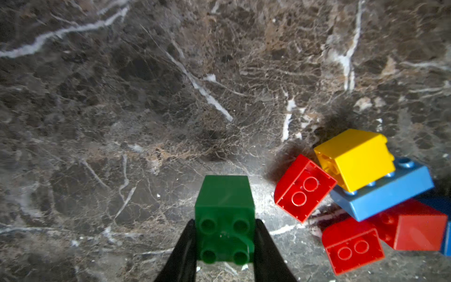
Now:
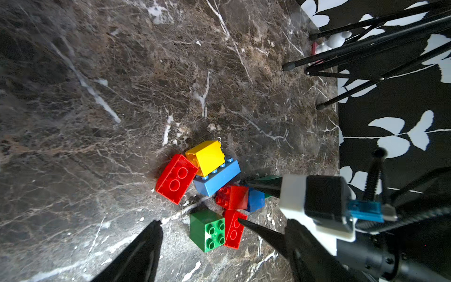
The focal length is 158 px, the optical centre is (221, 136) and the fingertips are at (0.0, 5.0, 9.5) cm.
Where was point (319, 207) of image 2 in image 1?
out of view
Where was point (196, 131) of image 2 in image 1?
[332, 116]
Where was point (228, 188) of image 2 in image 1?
[393, 215]
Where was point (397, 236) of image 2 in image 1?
out of view
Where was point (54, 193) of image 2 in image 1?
[191, 189]
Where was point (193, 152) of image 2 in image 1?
[330, 153]
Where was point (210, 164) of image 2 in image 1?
[363, 173]
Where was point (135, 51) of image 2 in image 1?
[240, 22]
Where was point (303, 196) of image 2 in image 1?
out of view
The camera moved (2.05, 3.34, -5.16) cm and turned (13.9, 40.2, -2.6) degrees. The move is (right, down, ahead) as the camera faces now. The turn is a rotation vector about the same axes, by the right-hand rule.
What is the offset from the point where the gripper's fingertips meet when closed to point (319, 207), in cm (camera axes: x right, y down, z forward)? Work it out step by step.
Match in image 1: out of view, so can't triangulate
Depth ≈ 11.3 cm
Right of the camera ≈ 7.0 cm
Down from the camera ≈ 4.7 cm
From the fingertips = (right, down, depth) - fingertips = (7.0, 4.7, 11.3) - (0.0, 5.0, 9.5) = (7.0, -0.3, 1.8) cm
Would the fingertips close on that exact spot? no
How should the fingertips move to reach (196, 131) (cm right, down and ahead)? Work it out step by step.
Match in image 1: (332, 116)
Lens distortion: small
Without the rotation = (332, 116) rotated by (-13.9, -40.2, 2.6) degrees = (206, 158)
Disparity in y = 158 - 131 = 27 px
Pixels from centre = 158 - 136 = 22 px
Depth = (focal length · move down - pixels from centre · move ahead) / disparity = (158 · 3.34 - 22 · (-5.16)) / 27 = (527.72 - (-113.52)) / 27 = 641.24 / 27 = 23.7 cm
Right of the camera = (x - centre x) · depth / focal length = (196 - 221) · 23.7 / 158 = -3.8 cm
Down from the camera = (y - centre y) · depth / focal length = (131 - 136) · 23.7 / 158 = -0.8 cm
From the fingertips = (right, down, depth) - fingertips = (-3.8, -0.8, 23.7) - (0.0, 5.0, 9.5) = (-3.8, -5.8, 14.2) cm
Would the fingertips close on that exact spot? no
